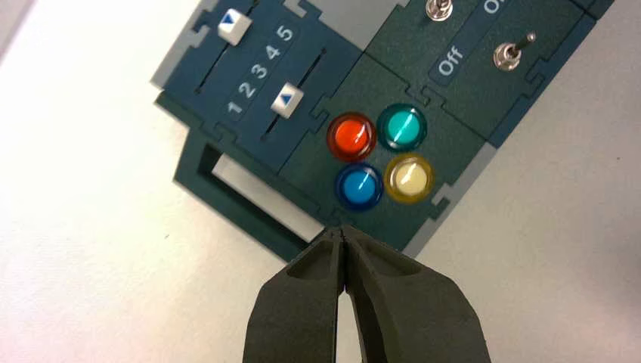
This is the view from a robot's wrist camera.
Is the width of the red button at (x=350, y=132) above 2 in? (Y/N)
N.
For a 2 in opening, is the blue domed button at (x=359, y=185) narrow enough? (Y/N)
Y.
What distance is there between the red button at (x=350, y=132) and the blue domed button at (x=359, y=185)?
Approximately 1.4 in.
distance from camera to the red button at (x=350, y=132)?
Approximately 8.3 in.
